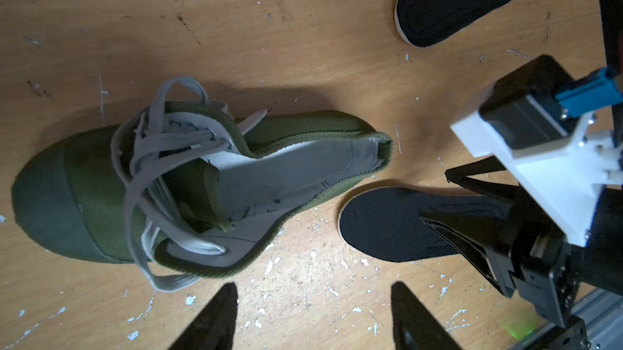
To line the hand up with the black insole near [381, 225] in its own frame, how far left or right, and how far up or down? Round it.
8 cm right; 9 cm down

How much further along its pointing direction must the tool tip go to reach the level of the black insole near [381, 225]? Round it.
About 14 cm

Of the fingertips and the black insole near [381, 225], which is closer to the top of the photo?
The black insole near [381, 225]

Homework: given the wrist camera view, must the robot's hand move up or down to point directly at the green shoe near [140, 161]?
Up

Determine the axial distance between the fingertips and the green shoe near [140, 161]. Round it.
About 5 cm

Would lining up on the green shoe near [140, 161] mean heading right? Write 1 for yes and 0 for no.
0

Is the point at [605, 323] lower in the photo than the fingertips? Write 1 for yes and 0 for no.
1

